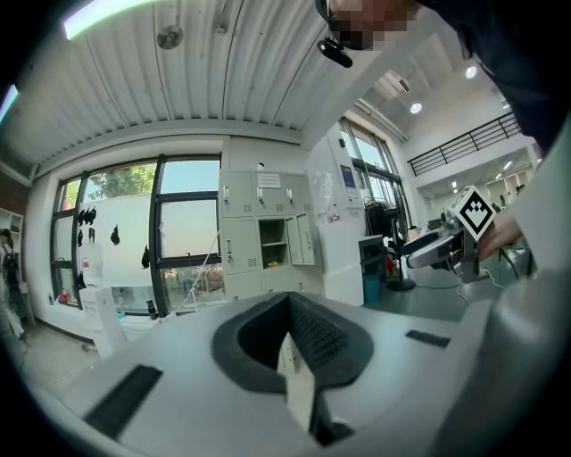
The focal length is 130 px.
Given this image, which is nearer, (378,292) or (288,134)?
(378,292)

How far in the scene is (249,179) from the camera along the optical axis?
3.760 ft

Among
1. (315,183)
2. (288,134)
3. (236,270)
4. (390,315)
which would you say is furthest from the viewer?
(288,134)

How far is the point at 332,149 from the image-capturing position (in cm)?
234.0

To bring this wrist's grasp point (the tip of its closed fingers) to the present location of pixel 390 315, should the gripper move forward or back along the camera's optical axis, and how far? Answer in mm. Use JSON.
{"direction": "back", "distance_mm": 55}

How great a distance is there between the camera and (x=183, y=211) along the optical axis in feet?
4.89

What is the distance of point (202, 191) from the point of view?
5.240 ft

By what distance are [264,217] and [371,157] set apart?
173.14 inches

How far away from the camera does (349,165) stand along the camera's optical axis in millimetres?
2459

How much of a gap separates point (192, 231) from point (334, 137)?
122.40 inches

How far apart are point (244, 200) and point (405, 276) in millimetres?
2399

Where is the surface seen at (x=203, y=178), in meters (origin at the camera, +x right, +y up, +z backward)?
(-1.150, 0.697, -1.653)

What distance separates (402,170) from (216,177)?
6418mm

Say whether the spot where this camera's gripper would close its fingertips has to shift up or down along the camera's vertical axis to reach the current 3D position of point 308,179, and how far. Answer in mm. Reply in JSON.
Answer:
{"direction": "up", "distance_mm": 573}

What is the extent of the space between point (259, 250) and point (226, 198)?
0.51m

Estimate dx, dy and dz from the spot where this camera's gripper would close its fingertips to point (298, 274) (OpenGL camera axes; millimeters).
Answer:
(102, -369, -1071)

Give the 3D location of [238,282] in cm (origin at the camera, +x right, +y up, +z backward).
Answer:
(-37.1, -42.7, -97.8)

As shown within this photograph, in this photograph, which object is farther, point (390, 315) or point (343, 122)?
point (343, 122)

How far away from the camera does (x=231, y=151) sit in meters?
1.58

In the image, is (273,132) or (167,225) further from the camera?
(273,132)

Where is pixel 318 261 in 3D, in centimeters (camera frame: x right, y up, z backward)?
(32.1, -32.8, -128.7)

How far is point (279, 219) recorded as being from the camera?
120.7cm

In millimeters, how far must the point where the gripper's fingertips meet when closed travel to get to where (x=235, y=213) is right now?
1048

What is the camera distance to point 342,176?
228.6 centimetres

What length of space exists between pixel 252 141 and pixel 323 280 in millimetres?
2016

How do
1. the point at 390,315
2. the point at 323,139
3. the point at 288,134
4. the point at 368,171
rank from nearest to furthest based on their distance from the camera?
1. the point at 390,315
2. the point at 288,134
3. the point at 323,139
4. the point at 368,171

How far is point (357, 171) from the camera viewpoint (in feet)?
10.18
